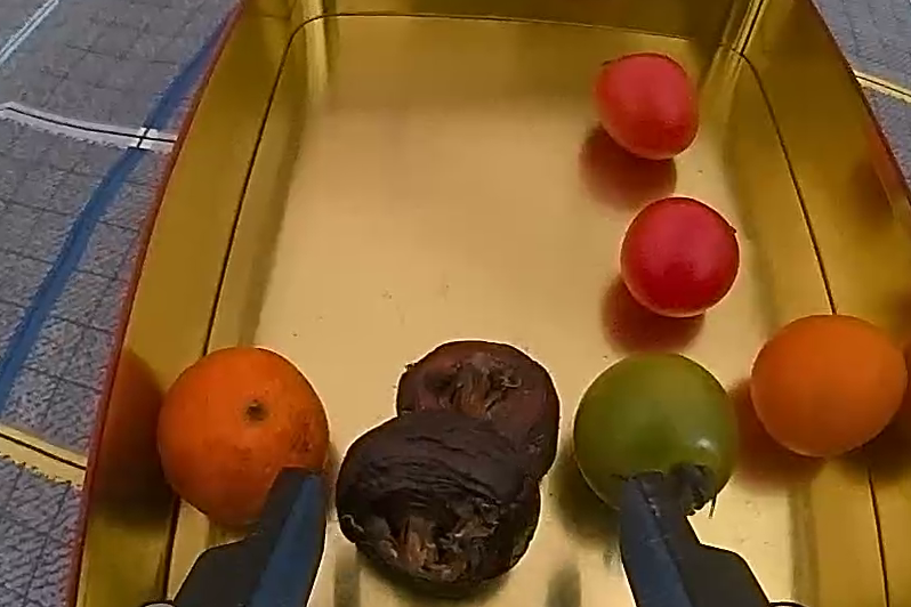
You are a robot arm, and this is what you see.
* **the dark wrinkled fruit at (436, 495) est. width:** 4 cm
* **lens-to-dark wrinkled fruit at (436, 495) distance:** 12 cm
